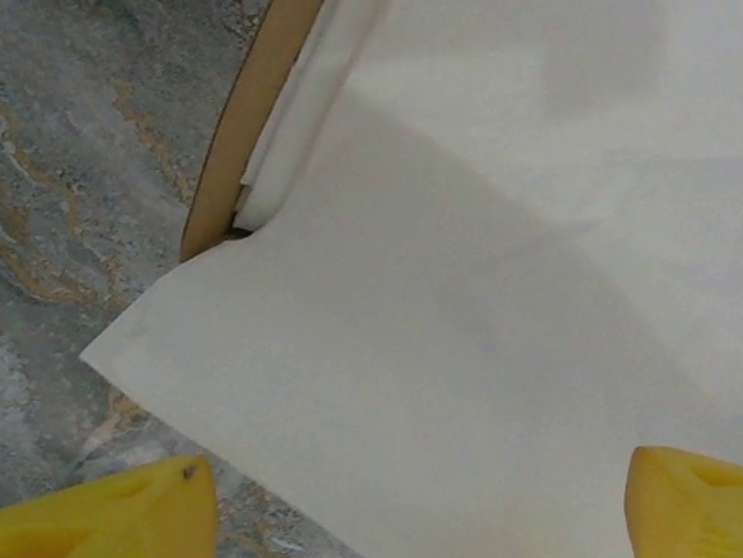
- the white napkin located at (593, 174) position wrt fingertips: Right 4.2 cm, up 2.1 cm and forward 7.4 cm.
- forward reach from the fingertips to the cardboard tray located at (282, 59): 6.5 cm.
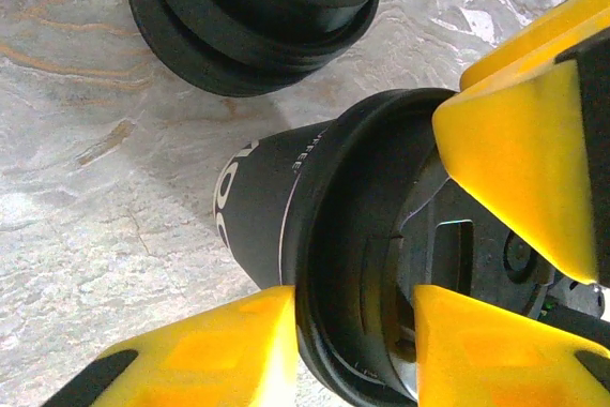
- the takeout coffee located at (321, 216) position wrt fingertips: Left 0.7 cm, up 1.7 cm and forward 1.2 cm.
